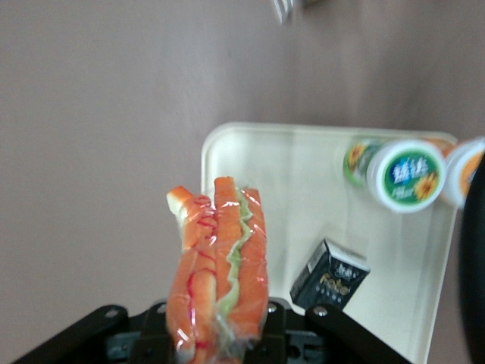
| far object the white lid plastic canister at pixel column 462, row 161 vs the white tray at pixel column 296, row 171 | white tray |
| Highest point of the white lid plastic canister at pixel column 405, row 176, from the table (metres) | 0.086 |
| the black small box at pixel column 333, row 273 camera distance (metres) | 0.292 |
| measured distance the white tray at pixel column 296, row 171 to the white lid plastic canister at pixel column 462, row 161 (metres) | 0.139 |
